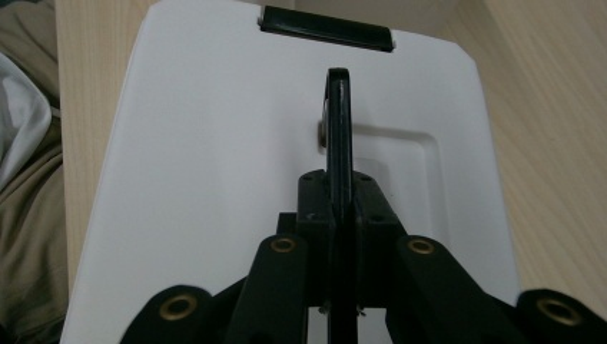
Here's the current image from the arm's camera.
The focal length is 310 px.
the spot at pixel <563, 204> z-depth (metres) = 0.243
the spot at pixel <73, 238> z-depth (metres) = 0.227
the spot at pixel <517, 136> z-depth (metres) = 0.259
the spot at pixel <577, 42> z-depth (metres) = 0.291
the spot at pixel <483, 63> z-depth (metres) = 0.279
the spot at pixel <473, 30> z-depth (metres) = 0.291
